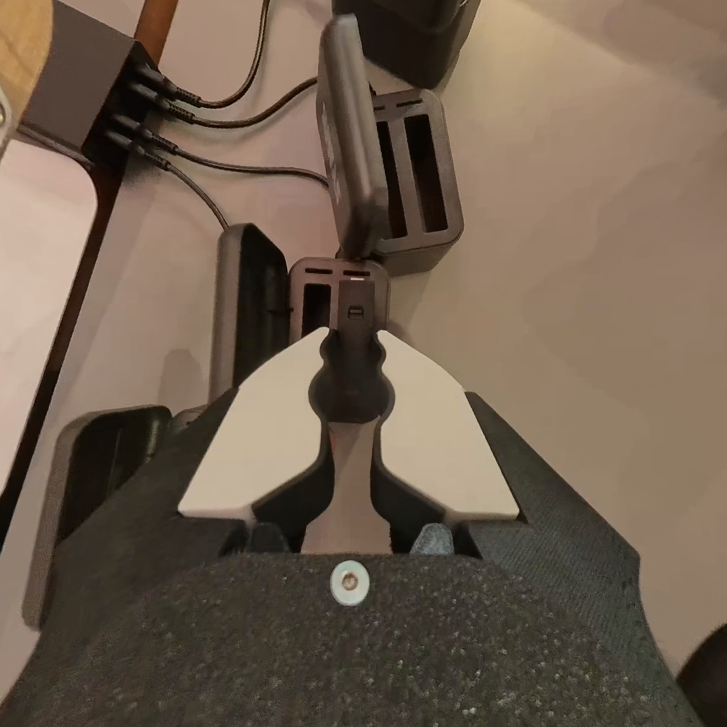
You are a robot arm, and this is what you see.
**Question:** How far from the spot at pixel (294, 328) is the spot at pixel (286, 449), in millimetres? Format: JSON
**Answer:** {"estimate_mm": 85}

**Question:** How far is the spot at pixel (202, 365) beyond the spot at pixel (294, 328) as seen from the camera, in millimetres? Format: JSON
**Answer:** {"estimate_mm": 45}

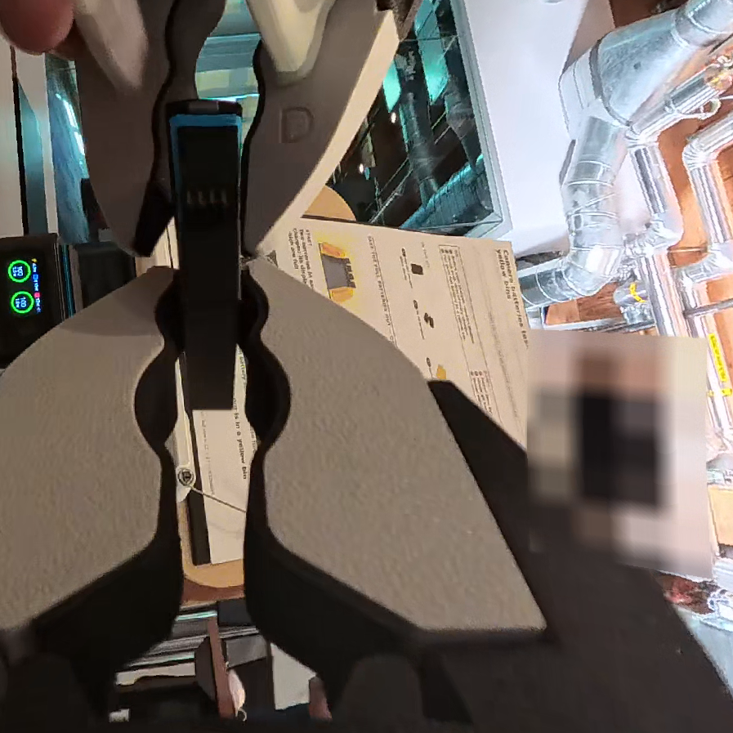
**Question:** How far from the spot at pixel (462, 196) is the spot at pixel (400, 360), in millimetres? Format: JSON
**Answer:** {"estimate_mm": 4568}

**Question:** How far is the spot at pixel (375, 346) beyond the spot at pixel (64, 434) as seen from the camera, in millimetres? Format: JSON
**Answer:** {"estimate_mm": 26}

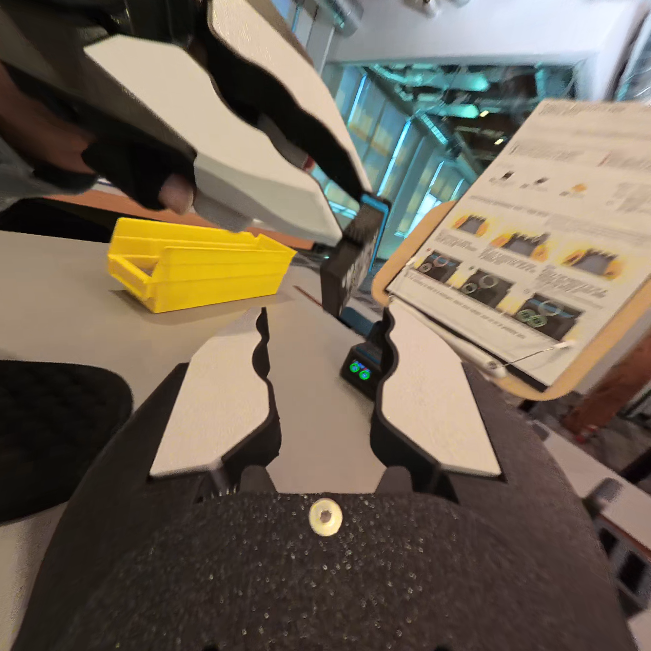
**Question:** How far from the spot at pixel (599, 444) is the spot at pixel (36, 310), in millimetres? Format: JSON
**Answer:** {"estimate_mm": 3215}

